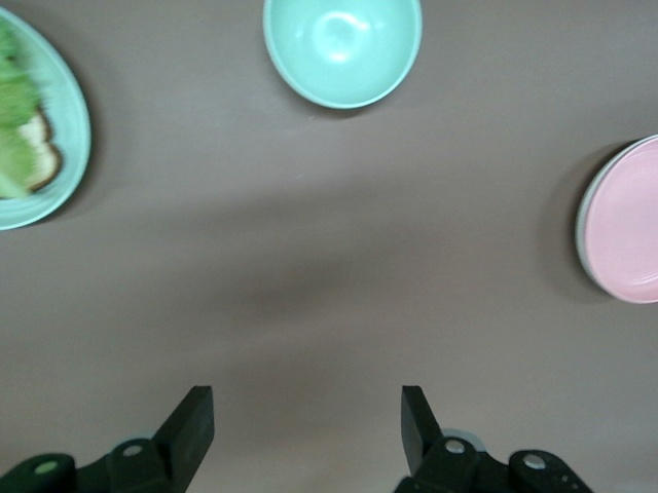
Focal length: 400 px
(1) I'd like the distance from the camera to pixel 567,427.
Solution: Approximately 21.9 in
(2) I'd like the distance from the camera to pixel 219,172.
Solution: Approximately 16.1 in
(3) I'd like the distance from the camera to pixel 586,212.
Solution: Approximately 17.7 in
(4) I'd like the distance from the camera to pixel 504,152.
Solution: Approximately 17.4 in
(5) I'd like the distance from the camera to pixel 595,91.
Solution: Approximately 17.2 in
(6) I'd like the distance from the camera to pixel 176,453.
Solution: Approximately 4.7 in
